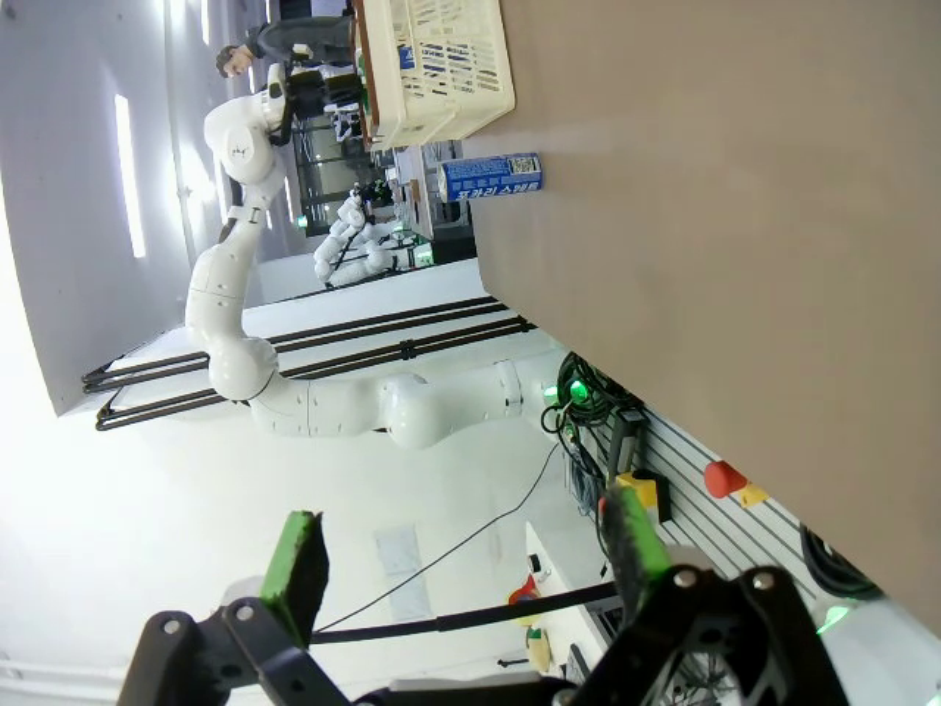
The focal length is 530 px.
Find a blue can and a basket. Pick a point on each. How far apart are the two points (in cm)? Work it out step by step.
Blue can: pixel (505, 175), depth ≈ 66.2 cm
Basket: pixel (443, 81), depth ≈ 67.6 cm
Gap across the image ≈ 17.4 cm
Depth gap = 67.6 - 66.2 = 1.4 cm
Distance = √(gap across the image² + depth gap²) = √(17.4² + 1.4²) = 17.5 cm
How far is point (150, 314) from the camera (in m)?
2.835
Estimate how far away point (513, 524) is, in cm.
236.8
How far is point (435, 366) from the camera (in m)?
1.757
